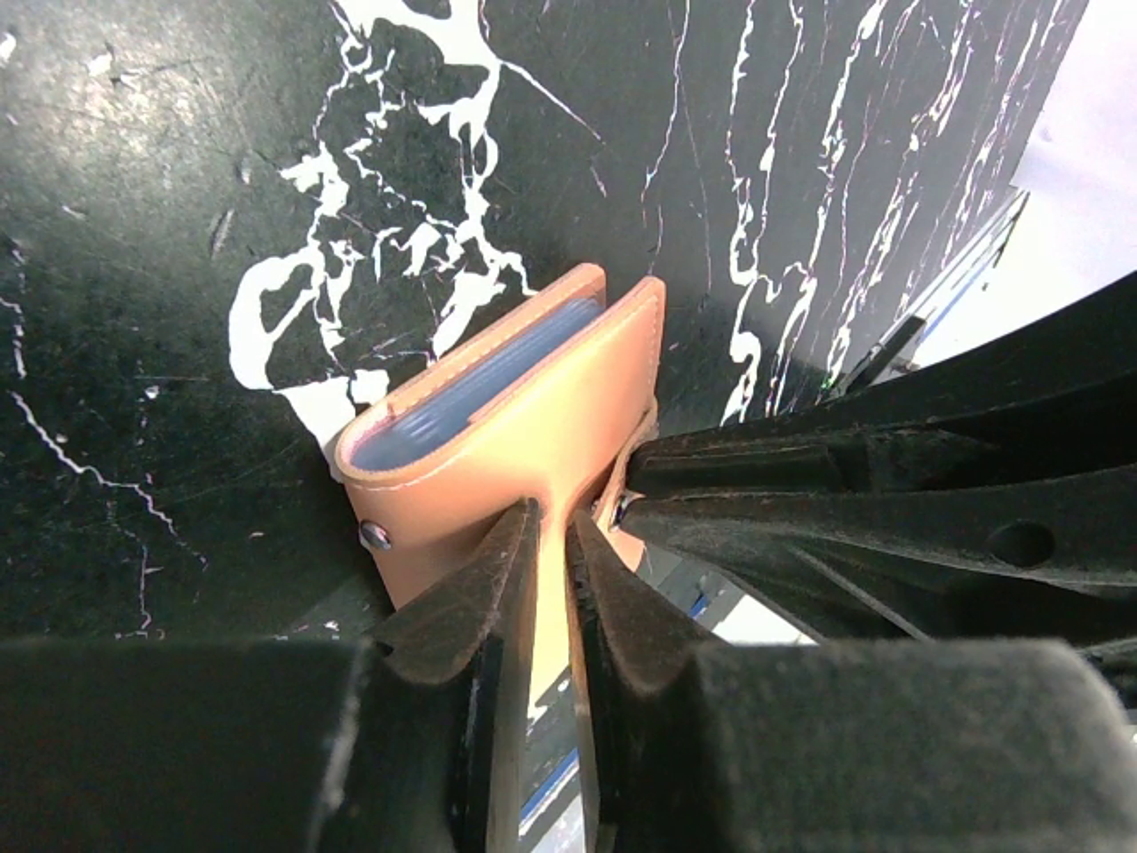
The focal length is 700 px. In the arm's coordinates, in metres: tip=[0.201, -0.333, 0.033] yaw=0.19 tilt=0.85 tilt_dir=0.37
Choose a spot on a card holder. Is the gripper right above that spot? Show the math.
Card holder: at (539, 407)
Where the gripper would land: (545, 518)
Error right in the image ~ -0.001 m
Error up in the image ~ 0.032 m
Image right, in the arm's axes = (cos(yaw), sin(yaw)) = (cos(0.19), sin(0.19)) = (0.982, 0.189)
Image up, in the arm's axes = (-sin(yaw), cos(yaw)) = (-0.189, 0.982)
Move = error right * image right + error up * image up = -0.001 * (0.982, 0.189) + 0.032 * (-0.189, 0.982) = (-0.007, 0.031) m
New position = tip + move = (0.201, -0.333) + (-0.007, 0.031) = (0.194, -0.302) m
Distance to move = sqrt((-0.007)**2 + 0.031**2) = 0.032 m
Lined up (within 0.02 m)? 0.032 >= 0.02, so no
